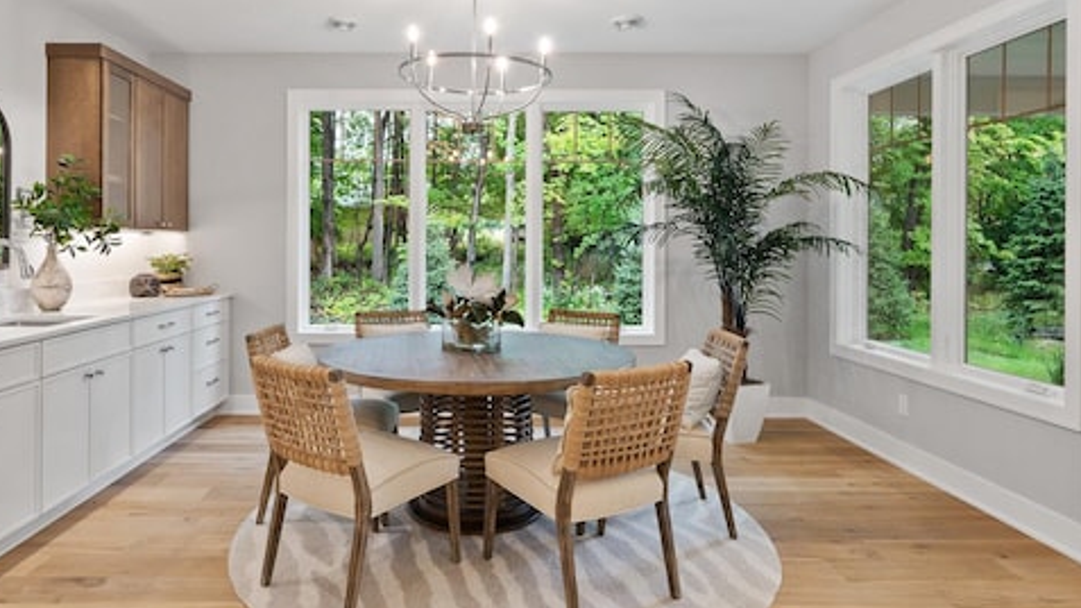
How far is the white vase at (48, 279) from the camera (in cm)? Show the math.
Endpoints: (57, 244), (32, 300)
Actual size ≈ 31.4 cm
Size in pixels = √((57 - 32)² + (300 - 244)²) = 61 px
Focal length ≈ 710 px
Depth = focal length × actual size / size in pixels = 710 × 31.4 / 61 = 365.5 cm
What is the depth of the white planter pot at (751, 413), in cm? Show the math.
Endpoints: (759, 381), (739, 444)
Actual size ≈ 41.3 cm
Size in pixels = √((759 - 739)² + (444 - 381)²) = 66 px
Depth = focal length × actual size / size in pixels = 710 × 41.3 / 66 = 444.3 cm
